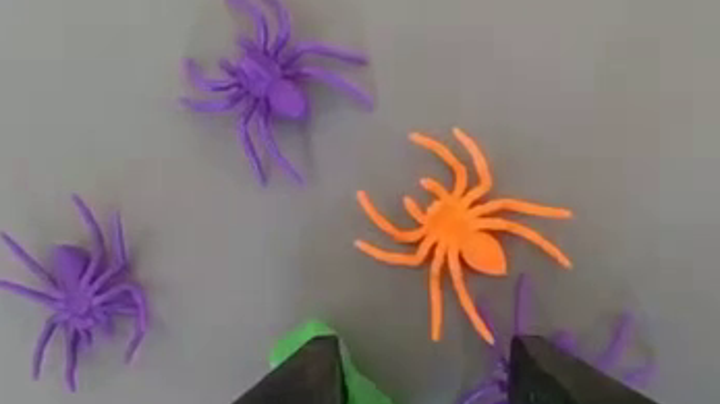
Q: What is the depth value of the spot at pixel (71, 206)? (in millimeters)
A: 127 millimeters, roughly.
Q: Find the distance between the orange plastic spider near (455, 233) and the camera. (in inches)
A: About 4 inches.
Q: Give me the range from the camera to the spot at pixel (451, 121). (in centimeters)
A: Its depth is about 12 centimeters.
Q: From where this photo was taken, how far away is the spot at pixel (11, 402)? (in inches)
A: Estimated at 5 inches.
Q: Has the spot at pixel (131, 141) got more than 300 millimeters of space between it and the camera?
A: no
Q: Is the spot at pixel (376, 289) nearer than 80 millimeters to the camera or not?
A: no
